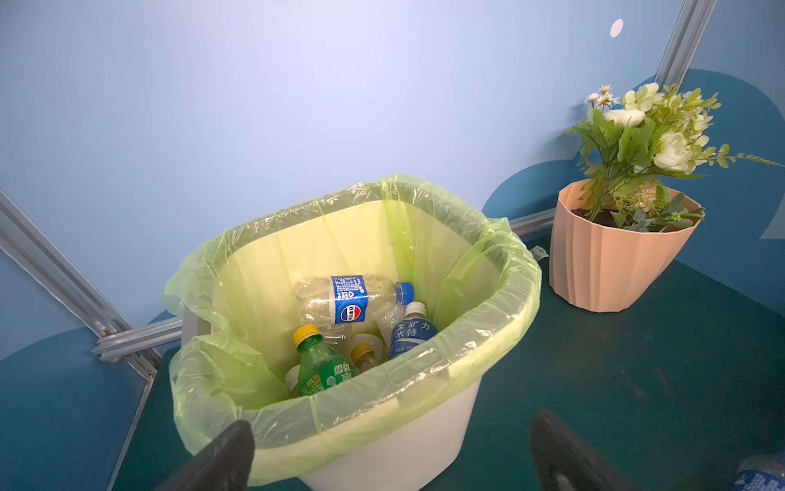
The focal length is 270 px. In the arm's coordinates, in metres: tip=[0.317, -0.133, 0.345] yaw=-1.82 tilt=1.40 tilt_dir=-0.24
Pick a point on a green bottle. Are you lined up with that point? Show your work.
Green bottle: at (323, 369)
Going straight down, the gripper lands: below the picture
Gap right in the picture ~ -0.075 m
Gap up in the picture ~ 0.128 m
Picture right, in the arm's axes = (cos(yaw), sin(yaw)) = (cos(-1.82), sin(-1.82)) = (-0.247, -0.969)
Picture up, in the arm's axes = (-sin(yaw), cos(yaw)) = (0.969, -0.247)
Move = gap right * picture right + gap up * picture up = -0.075 * (-0.247, -0.969) + 0.128 * (0.969, -0.247) = (0.143, 0.041) m
Target = tip + move = (0.317, -0.133) + (0.143, 0.041) = (0.460, -0.092) m
Distance to move = sqrt(0.143**2 + 0.041**2) = 0.149 m
Lined up (within 0.02 m)? 0.149 >= 0.02, so no
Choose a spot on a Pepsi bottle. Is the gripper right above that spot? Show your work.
Pepsi bottle: at (348, 300)
Going straight down, the gripper lands: below the picture
Gap right in the picture ~ -0.054 m
Gap up in the picture ~ 0.207 m
Picture right, in the arm's axes = (cos(yaw), sin(yaw)) = (cos(-1.82), sin(-1.82)) = (-0.247, -0.969)
Picture up, in the arm's axes = (-sin(yaw), cos(yaw)) = (0.969, -0.247)
Move = gap right * picture right + gap up * picture up = -0.054 * (-0.247, -0.969) + 0.207 * (0.969, -0.247) = (0.214, 0.001) m
Target = tip + move = (0.317, -0.133) + (0.214, 0.001) = (0.531, -0.132) m
Distance to move = sqrt(0.214**2 + 0.001**2) = 0.214 m
Lined up (within 0.02 m)? 0.214 >= 0.02, so no
